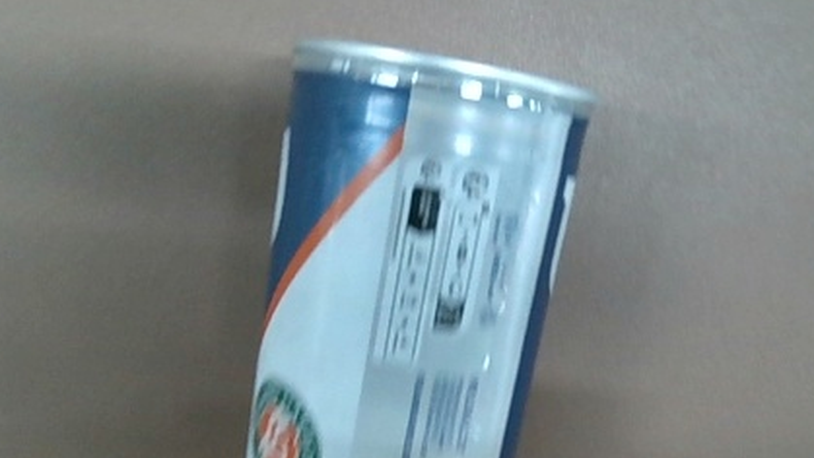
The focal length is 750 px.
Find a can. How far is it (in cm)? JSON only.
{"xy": [428, 165], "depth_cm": 14.3}
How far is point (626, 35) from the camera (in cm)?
20.9
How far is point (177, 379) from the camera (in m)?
0.240
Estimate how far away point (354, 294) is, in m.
0.149
